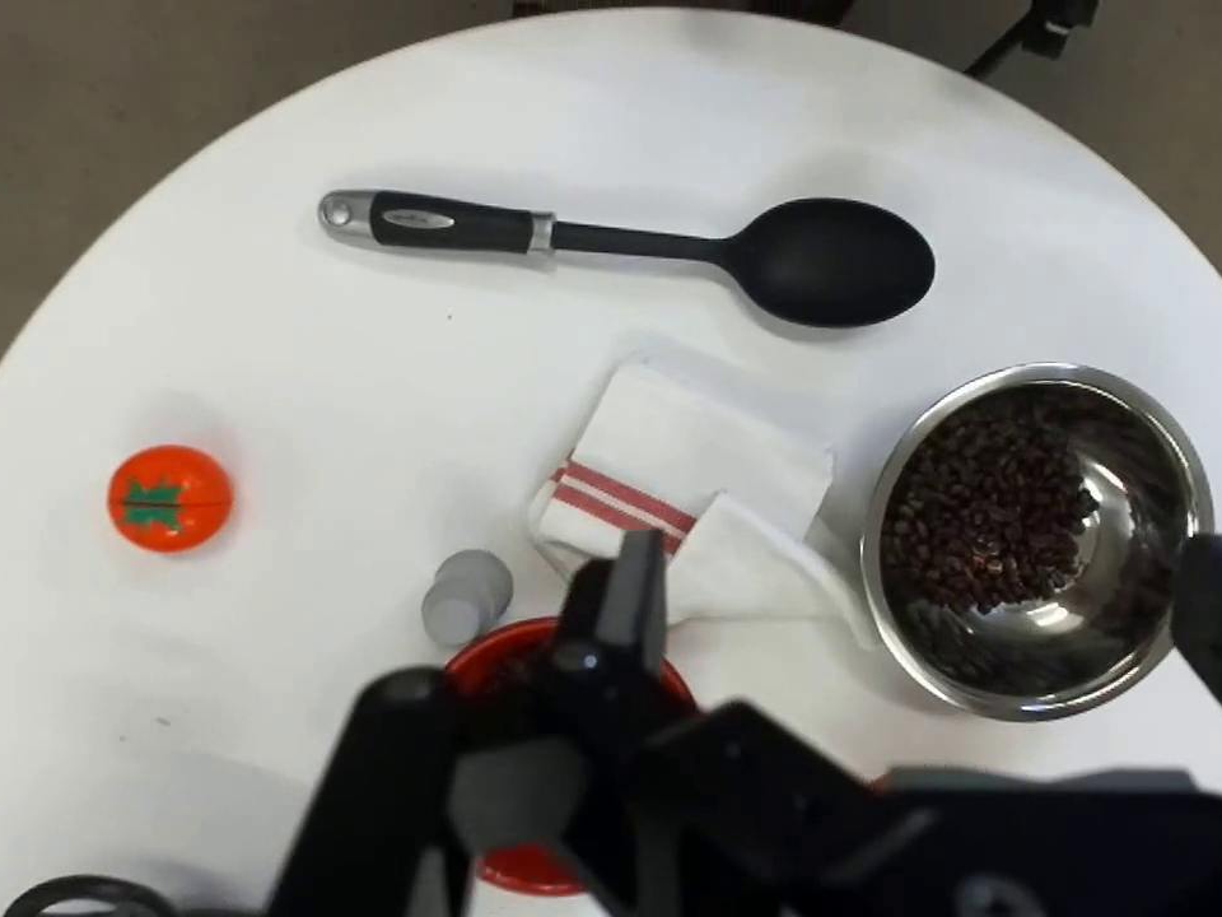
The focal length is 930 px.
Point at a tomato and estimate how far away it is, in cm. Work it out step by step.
Position in the image: (172, 499)
Endpoints: (171, 446), (171, 553)
Apparent size = 553 - 446 = 107 px
Physical size: about 6.0 cm
Distance = focal length * physical size / apparent size = 930 * 6.0 / 107 = 52.1 cm
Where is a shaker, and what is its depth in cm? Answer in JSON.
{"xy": [465, 595], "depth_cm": 50.8}
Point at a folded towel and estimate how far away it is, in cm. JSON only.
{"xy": [716, 433], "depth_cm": 53.5}
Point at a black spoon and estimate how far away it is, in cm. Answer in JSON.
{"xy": [831, 261], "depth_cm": 52.6}
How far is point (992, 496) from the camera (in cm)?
53.2
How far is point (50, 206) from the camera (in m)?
1.238
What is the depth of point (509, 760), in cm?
11.0
